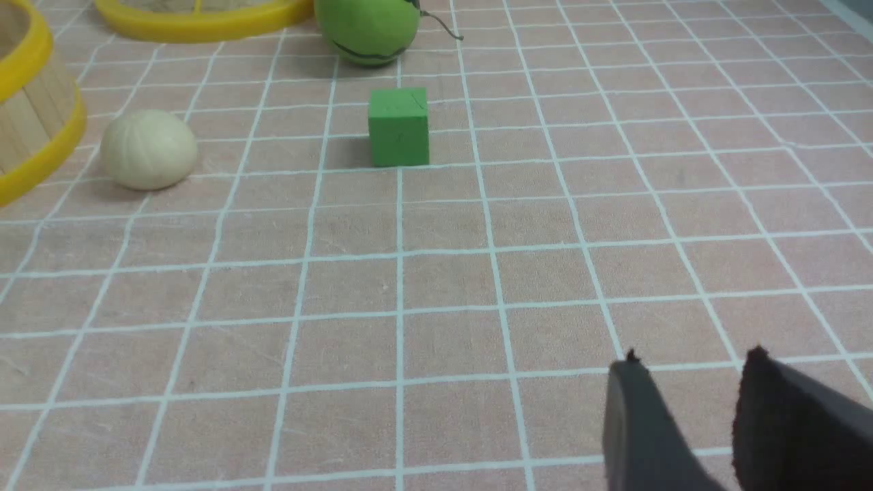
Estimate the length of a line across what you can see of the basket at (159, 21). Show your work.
Physical size ≈ 15.8 cm
Opposite edges: (106, 21), (299, 21)
Apparent size = 299 - 106 = 193 px
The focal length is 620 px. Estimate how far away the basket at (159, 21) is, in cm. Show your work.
Distance = focal length · physical size / apparent size = 620 · 15.8 / 193 = 50.8 cm
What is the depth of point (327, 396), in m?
0.255
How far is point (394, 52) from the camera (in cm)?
45.5
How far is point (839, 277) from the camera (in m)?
0.299
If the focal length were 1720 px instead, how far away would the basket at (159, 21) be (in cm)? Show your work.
Distance = focal length · physical size / apparent size = 1720 · 15.8 / 193 = 140.8 cm
